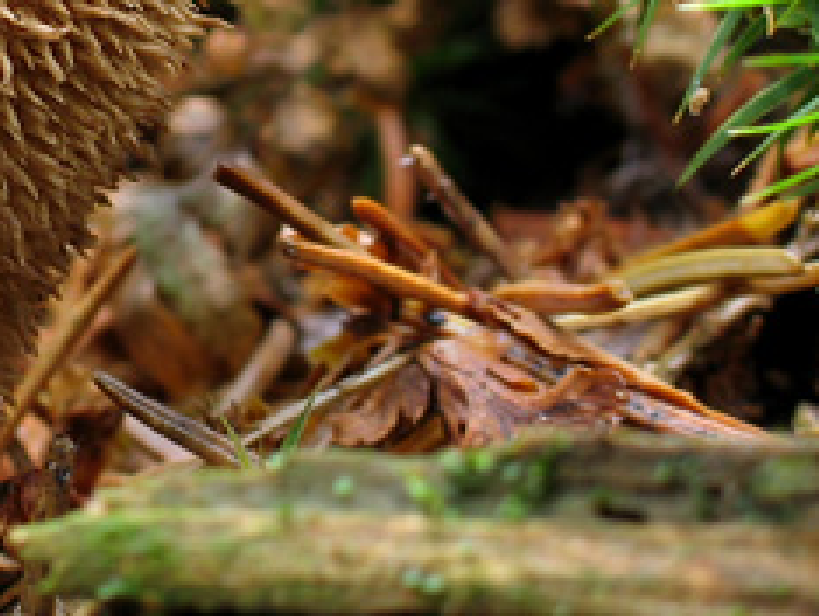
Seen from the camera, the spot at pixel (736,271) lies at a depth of 141 mm.
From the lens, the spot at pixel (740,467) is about 99 mm away.
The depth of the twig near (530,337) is 134 mm.
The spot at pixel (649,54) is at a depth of 171 mm.
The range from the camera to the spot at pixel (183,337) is 161 mm.
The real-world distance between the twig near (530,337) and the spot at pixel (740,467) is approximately 36 mm.
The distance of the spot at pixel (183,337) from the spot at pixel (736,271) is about 35 mm.
